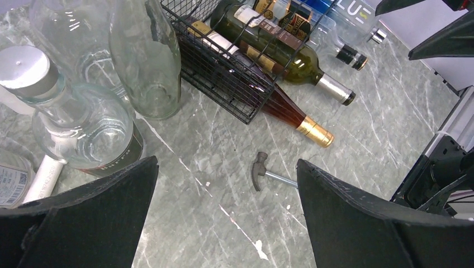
### If the image were flipped vertically, which would be further left, the green bottle at pixel (x=232, y=14) or the silver cap at pixel (x=28, y=71)? Answer in JSON.
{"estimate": "the silver cap"}

### To stretch a string straight from the camera to one object, which needs the longer string, the silver cap at pixel (x=28, y=71) or the green bottle at pixel (x=232, y=14)? Answer in JSON.
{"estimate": "the green bottle"}

### Switching sharp focus from the silver cap at pixel (x=28, y=71) to the gold cap at pixel (x=310, y=128), should the focus distance move nearer or farther? Answer in JSON.
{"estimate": "farther"}

### If this image were mirrored top-to-bottom, would the silver cap at pixel (x=28, y=71) then be to the left or right of the gold cap at pixel (x=310, y=128)? Answer in JSON.
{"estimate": "left"}

### If this photo were flipped left-to-right, would the gold cap at pixel (x=310, y=128) be to the left or right of the green bottle at pixel (x=232, y=14)? Answer in JSON.
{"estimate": "left"}

